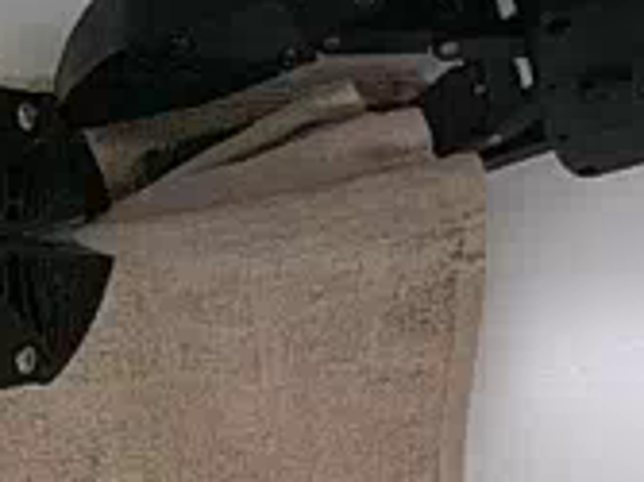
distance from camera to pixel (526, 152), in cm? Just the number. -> 24.2
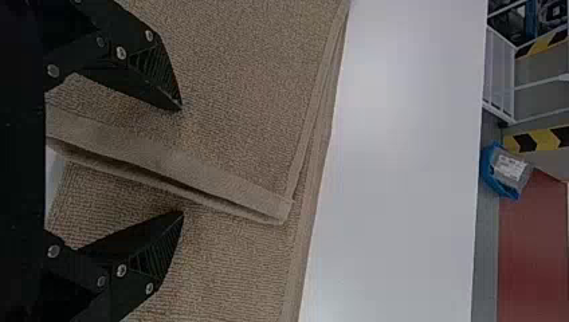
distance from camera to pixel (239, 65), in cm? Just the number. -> 21.9
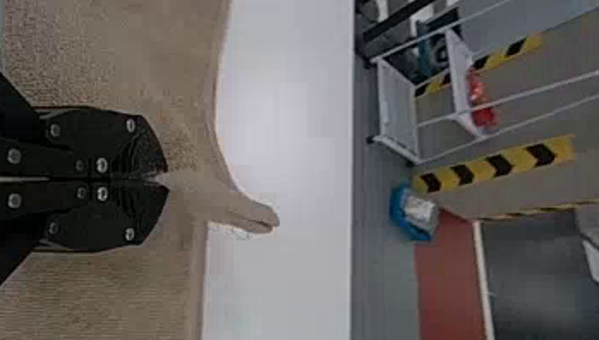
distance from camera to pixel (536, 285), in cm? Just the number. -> 339.4
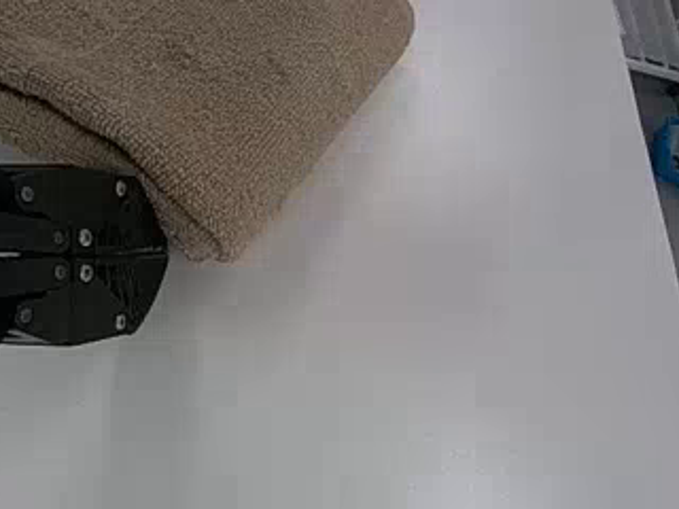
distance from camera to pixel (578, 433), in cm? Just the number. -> 25.9
